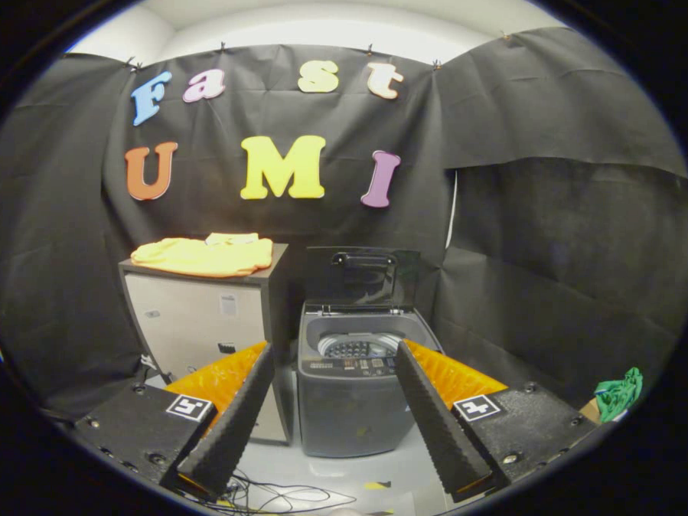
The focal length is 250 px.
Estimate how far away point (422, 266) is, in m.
1.116
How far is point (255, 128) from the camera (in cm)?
86.3
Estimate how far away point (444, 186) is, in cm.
100.9
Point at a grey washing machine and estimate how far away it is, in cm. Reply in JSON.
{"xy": [360, 316], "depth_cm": 71.8}
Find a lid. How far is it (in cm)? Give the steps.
Pixel: (360, 275)
Edges: (308, 277), (417, 277)
Span in the image = 417 − 308 = 109 px
Physical span ≈ 33.7 cm
Depth = focal length × physical span ÷ span in the image = 250 × 33.7 ÷ 109 = 77.3 cm
